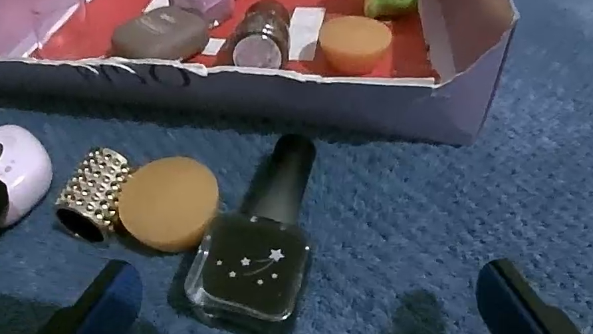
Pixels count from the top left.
Which half of the picture (right or left) would you mask so that the cuff stays visible?
Answer:
right
Assuming the lens faces south, is the bottle near 260,251 west or east of the cuff?
Answer:
west
To crop the cuff out of the photo while keeping the bottle near 260,251, which edge should you trim from: bottom or top?
Answer:
top
If the photo is cropped starting at the lower edge, would the bottle near 260,251 be removed before the cuff?
Answer:
yes
